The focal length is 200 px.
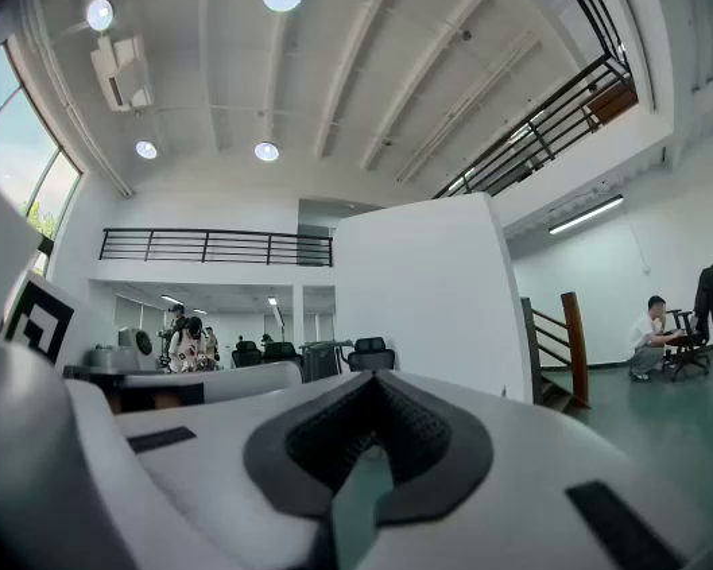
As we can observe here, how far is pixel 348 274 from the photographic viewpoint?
13.389ft

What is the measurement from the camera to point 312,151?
582.4cm

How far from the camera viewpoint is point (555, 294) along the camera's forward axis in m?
2.59

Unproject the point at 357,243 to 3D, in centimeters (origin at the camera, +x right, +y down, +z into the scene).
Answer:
(2.0, -75.2, 358.8)

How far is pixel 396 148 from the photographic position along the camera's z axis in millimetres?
5652

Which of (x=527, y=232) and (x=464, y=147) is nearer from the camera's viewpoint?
(x=527, y=232)

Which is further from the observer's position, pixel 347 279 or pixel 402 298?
pixel 347 279

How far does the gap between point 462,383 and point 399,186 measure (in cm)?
713.6

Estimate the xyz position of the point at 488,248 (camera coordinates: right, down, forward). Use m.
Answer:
(0.887, -0.236, 1.180)

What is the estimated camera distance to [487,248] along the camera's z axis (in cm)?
119.1

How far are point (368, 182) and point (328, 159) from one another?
1.60 m

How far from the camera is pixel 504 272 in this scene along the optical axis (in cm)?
106.2

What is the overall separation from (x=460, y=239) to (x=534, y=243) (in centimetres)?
296.2

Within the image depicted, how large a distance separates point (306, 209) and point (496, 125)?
22.521 feet

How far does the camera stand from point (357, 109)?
14.577ft

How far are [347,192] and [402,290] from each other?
5051 mm

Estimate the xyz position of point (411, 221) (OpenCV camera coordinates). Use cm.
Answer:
(58.8, -67.6, 203.6)

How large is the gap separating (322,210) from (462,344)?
22.526 feet

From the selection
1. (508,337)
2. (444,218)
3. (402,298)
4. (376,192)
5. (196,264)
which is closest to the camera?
(508,337)

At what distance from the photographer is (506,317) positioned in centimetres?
105.3

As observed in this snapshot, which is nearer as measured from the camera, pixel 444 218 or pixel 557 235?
pixel 444 218

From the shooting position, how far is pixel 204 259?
4.38 meters

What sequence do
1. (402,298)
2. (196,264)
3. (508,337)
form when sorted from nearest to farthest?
(508,337) → (402,298) → (196,264)
